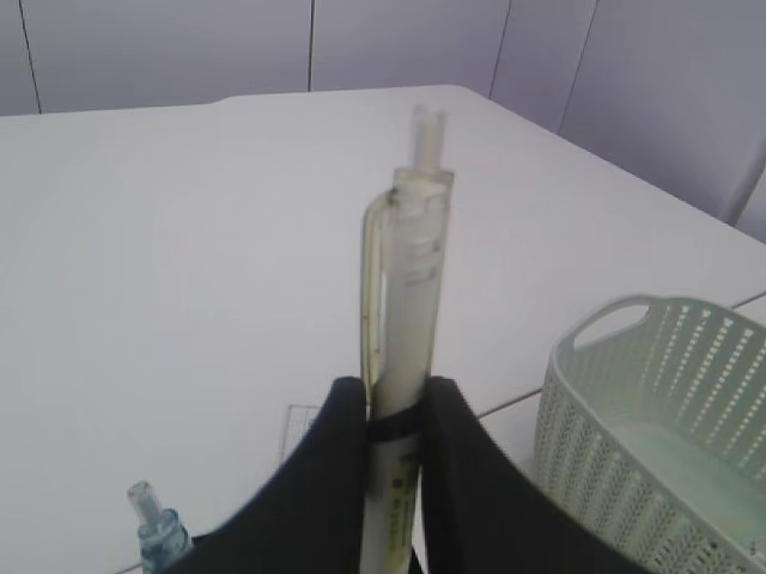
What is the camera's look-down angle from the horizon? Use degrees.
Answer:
35
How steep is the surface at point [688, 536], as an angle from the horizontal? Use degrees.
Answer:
86
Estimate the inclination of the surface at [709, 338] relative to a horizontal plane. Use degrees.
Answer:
80
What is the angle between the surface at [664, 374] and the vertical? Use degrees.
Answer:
12
